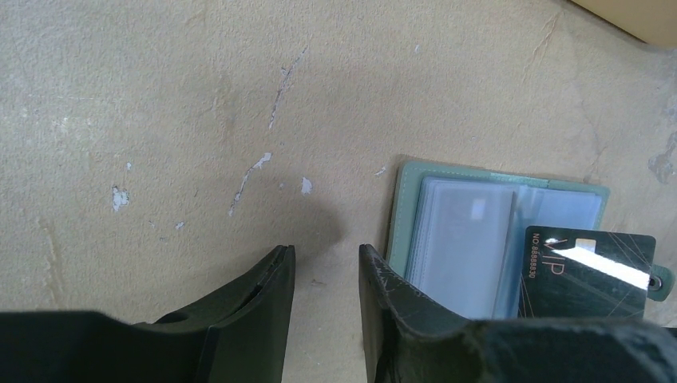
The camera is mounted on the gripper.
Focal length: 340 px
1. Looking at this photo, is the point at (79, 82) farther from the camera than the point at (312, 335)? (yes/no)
No.
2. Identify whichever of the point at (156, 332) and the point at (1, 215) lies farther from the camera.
point at (1, 215)
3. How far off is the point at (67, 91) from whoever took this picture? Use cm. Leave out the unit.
11.3
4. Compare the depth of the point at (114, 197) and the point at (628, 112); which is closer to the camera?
point at (114, 197)
